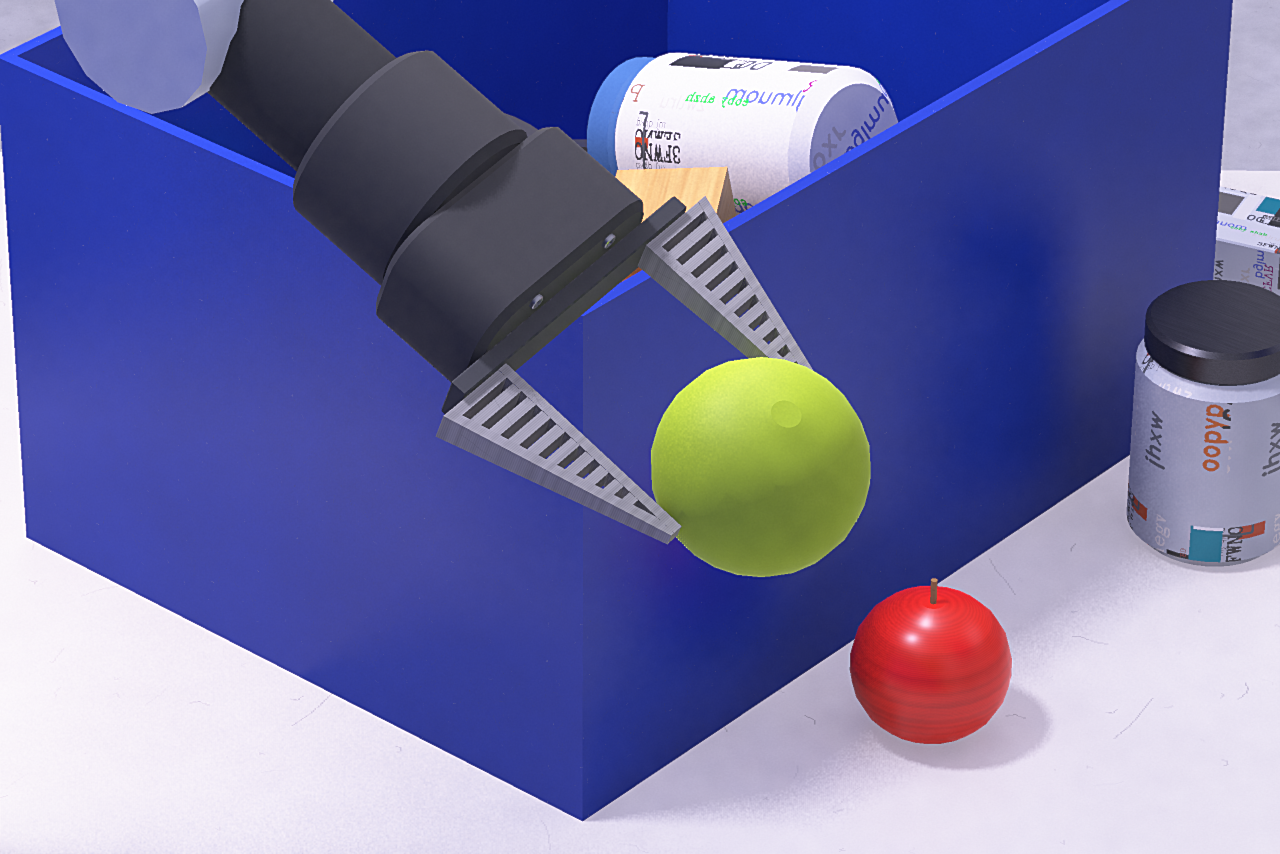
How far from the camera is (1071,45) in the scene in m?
2.124

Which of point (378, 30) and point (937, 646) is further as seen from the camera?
point (378, 30)

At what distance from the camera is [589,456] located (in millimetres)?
1637

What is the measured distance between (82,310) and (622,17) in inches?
14.41

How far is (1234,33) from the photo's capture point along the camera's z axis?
163.86 inches

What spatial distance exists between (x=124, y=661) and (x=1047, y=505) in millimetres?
386

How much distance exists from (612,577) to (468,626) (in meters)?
0.071

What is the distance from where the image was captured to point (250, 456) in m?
2.094

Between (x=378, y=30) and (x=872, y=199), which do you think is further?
(x=378, y=30)

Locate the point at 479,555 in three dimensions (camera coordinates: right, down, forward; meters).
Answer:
(-0.060, 0.048, 2.026)

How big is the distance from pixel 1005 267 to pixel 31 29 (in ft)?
6.938

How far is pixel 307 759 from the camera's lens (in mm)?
2082

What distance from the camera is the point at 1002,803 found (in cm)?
206.1

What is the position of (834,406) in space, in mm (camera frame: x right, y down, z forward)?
(58, -6, 1633)

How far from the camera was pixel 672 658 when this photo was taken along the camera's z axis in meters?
2.057

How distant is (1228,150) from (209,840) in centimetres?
208.4

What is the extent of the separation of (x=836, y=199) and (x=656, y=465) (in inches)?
16.30

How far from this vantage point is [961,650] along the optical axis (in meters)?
2.061

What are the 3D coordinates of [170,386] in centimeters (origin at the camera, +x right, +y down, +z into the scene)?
(-18.2, -1.6, 211.0)

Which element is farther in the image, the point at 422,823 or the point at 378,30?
the point at 378,30

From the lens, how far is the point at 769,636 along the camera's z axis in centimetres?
210.5
